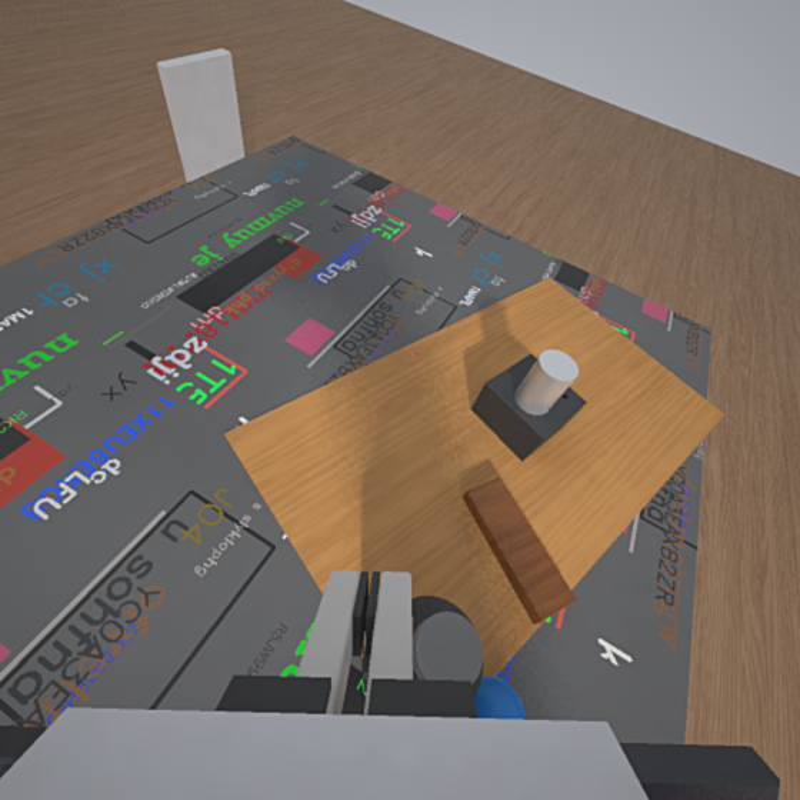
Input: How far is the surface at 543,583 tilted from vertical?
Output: Around 90°.
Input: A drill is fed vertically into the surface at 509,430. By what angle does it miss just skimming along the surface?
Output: Around 0°.
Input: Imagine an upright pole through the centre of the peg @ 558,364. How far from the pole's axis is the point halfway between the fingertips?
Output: Around 24.1 cm.
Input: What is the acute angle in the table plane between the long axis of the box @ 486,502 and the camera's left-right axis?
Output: Around 64°.
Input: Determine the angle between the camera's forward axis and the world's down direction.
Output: Around 37°.
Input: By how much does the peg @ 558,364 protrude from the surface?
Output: Around 4.9 cm.
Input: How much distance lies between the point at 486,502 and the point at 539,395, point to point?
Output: Around 9.8 cm.
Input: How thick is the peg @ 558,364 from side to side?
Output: Around 3.3 cm.
